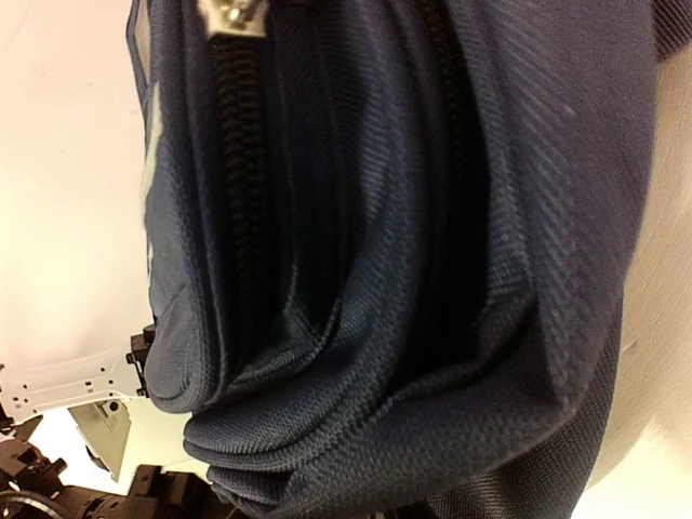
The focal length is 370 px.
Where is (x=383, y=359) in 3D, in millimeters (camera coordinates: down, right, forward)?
(17, 8, 61)

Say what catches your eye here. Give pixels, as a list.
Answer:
- dark zipper (240, 163)

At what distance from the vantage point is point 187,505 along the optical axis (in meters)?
0.14

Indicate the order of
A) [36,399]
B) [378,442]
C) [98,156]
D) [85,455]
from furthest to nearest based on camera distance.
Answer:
[85,455], [98,156], [36,399], [378,442]

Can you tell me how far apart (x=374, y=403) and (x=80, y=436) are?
2.831 feet

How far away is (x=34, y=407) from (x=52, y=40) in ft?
1.51

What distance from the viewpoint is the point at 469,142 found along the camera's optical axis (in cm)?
5.9

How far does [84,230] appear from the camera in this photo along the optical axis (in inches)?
19.42

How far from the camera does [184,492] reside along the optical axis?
13.9cm

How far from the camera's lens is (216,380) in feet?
0.24

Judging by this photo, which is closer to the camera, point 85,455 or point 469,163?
point 469,163

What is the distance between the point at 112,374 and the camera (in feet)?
1.28

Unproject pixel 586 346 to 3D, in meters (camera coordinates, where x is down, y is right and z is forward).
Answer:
(0.013, 0.039, 0.048)

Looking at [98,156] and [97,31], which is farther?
[98,156]

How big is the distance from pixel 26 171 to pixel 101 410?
2.106ft

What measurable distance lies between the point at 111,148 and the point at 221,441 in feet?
1.71

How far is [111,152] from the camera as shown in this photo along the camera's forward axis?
17.90 inches

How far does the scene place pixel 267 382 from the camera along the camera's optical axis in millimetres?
75
